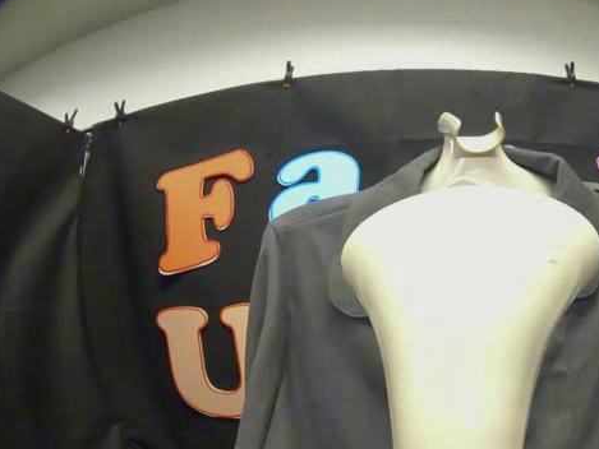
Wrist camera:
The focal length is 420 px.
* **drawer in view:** no
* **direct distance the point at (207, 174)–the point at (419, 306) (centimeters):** 109.8
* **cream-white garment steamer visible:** yes
